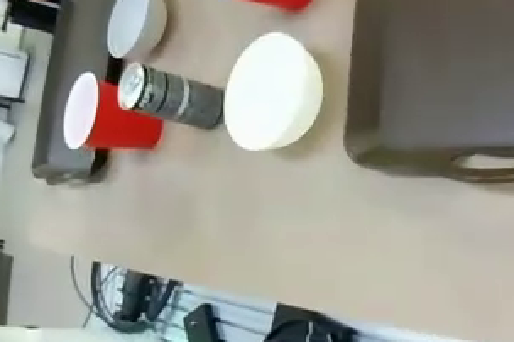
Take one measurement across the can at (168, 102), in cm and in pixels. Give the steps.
Real size ≈ 4.7 cm
Opposite edges: (164, 119), (176, 77)
Size in pixels = √((176 − 164)² + (119 − 77)²) = 44 px
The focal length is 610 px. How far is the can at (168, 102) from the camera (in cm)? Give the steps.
Distance = focal length × real size / size in pixels = 610 × 4.7 / 44 = 65.2 cm
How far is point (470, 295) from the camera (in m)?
0.434
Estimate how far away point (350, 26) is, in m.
0.557
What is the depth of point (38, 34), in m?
3.831
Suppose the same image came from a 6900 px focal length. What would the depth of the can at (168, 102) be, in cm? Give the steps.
Distance = focal length × real size / size in pixels = 6900 × 4.7 / 44 = 737.0 cm
